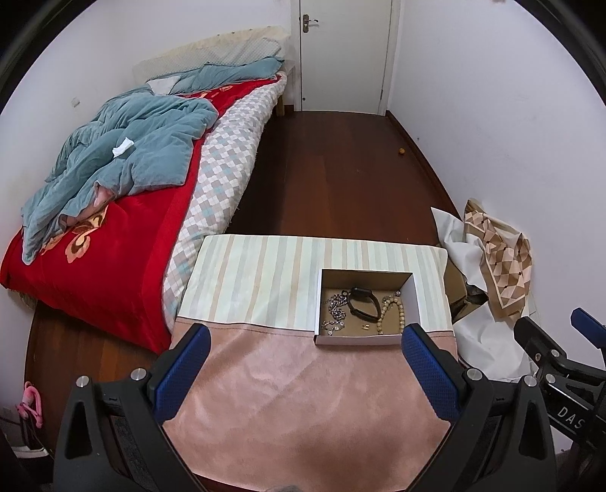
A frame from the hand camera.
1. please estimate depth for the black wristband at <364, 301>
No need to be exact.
0.45 m
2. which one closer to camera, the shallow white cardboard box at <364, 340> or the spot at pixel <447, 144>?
The shallow white cardboard box at <364, 340>
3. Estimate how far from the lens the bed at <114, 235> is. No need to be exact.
0.47 m
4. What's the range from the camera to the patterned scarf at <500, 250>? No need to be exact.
0.68 m
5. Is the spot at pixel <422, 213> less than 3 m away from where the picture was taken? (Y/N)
Y
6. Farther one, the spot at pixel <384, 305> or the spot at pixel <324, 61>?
The spot at pixel <324, 61>
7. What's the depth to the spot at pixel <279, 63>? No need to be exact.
1.42 m
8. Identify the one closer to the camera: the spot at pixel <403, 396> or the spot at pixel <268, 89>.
The spot at pixel <403, 396>
